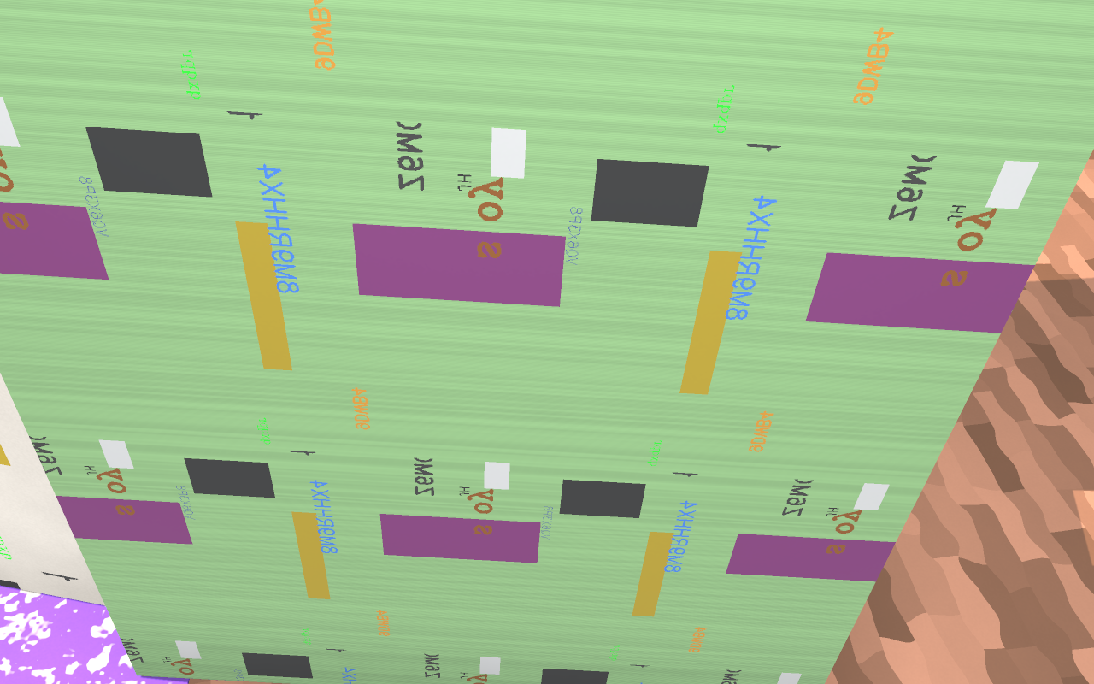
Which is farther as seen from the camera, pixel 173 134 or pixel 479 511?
pixel 479 511

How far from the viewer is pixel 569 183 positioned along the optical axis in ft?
0.57

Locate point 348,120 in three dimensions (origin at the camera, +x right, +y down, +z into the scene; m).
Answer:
(-0.033, -0.036, 0.166)

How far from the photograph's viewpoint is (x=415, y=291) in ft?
0.63

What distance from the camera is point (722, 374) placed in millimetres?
204

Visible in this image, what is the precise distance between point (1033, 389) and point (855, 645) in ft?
0.51

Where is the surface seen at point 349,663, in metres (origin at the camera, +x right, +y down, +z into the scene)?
(-0.057, 0.092, 0.289)

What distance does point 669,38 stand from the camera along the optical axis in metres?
0.15

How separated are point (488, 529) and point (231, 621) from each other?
8.5 cm

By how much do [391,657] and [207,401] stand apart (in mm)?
109

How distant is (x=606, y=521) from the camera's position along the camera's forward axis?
0.24 meters

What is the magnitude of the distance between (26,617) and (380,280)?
0.20m

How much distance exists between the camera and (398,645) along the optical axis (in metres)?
0.28

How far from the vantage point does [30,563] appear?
0.30 metres

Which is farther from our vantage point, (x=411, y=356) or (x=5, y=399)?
(x=5, y=399)

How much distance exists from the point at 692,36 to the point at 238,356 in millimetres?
111

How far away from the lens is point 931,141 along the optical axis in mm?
166

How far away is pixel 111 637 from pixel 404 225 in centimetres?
19.9

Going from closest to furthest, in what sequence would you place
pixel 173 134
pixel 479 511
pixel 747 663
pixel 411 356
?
pixel 173 134 < pixel 411 356 < pixel 479 511 < pixel 747 663

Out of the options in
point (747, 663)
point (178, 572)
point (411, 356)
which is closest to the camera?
point (411, 356)

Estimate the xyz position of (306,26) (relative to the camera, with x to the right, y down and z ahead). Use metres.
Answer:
(-0.037, -0.048, 0.155)

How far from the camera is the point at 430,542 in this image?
0.809ft
